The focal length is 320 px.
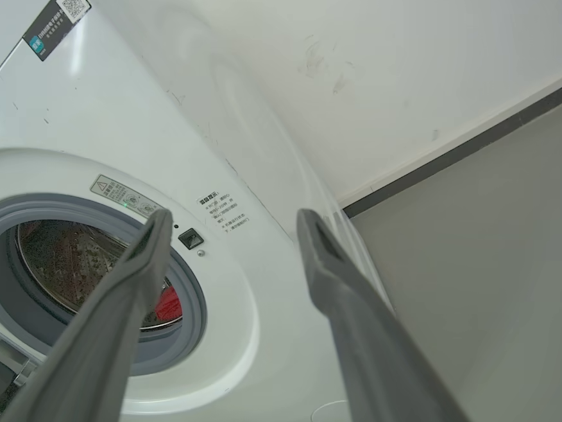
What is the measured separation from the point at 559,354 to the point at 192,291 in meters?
0.545

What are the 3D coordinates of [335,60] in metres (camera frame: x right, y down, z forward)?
(0.136, -0.379, 0.812)

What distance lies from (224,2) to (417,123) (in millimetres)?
582

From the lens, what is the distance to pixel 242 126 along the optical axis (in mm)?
417

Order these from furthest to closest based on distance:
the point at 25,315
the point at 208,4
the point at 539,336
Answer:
the point at 208,4 > the point at 539,336 > the point at 25,315

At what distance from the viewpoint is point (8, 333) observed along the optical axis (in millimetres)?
449

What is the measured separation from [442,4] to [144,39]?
767mm

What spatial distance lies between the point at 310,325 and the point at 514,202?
604 millimetres

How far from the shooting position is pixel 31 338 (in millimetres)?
453

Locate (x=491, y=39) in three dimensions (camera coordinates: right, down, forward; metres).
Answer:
(0.494, -0.406, 0.800)

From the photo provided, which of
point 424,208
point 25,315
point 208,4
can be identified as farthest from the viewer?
point 424,208

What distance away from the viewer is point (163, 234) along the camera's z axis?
97 mm

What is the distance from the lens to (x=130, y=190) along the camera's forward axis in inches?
12.62

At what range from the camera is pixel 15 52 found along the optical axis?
0.755 feet

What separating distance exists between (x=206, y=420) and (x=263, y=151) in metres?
0.464

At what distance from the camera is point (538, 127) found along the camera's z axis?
0.873 m

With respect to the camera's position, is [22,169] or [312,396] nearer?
[22,169]

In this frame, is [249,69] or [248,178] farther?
[249,69]

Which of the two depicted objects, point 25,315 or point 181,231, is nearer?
point 181,231

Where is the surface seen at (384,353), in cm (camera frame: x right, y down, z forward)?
(2.1, 2.9, 6.9)

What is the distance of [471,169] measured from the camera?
90.4 centimetres

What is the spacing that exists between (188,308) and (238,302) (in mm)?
68

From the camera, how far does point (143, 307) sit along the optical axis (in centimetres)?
7.9
